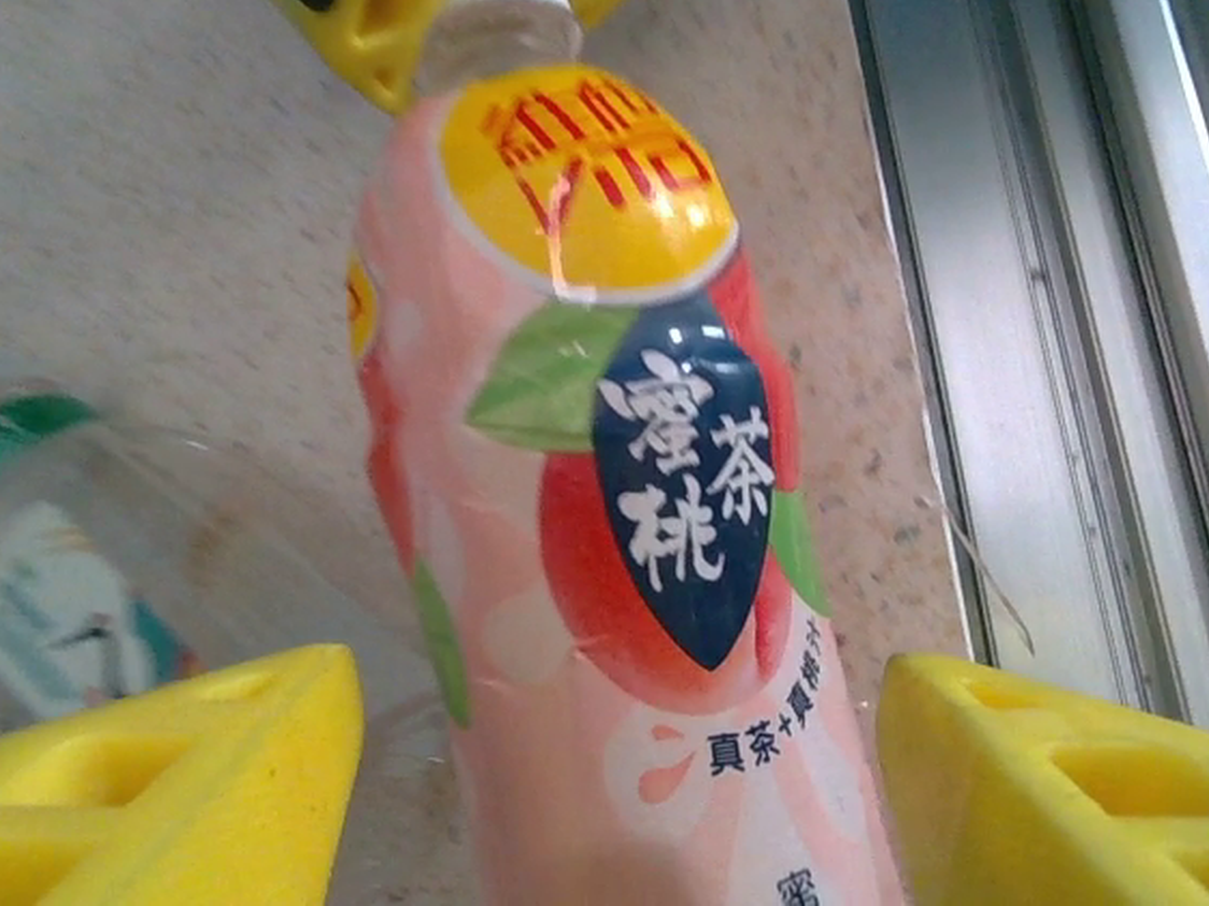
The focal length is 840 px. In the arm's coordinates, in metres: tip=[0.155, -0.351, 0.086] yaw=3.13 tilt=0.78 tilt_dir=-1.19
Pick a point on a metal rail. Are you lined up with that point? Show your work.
Metal rail: pixel (1078, 196)
Spot straight below the gripper: (619, 694)
Offset right in the image ≈ 0.064 m
Offset up in the image ≈ 0.083 m
Image right, in the arm's axes = (cos(yaw), sin(yaw)) = (cos(3.13), sin(3.13)) = (-1.000, 0.012)
Image up, in the arm's axes = (-sin(yaw), cos(yaw)) = (-0.012, -1.000)
Move = offset right × image right + offset up × image up = 0.064 × (-1.000, 0.012) + 0.083 × (-0.012, -1.000) = (-0.065, -0.082) m
Goal = tip + move = (0.155, -0.351) + (-0.065, -0.082) = (0.090, -0.433) m
Length of the move = √((-0.065)² + (-0.082)²) = 0.105 m
Lined up (within 0.02 m)? 0.105 ≥ 0.02, so no
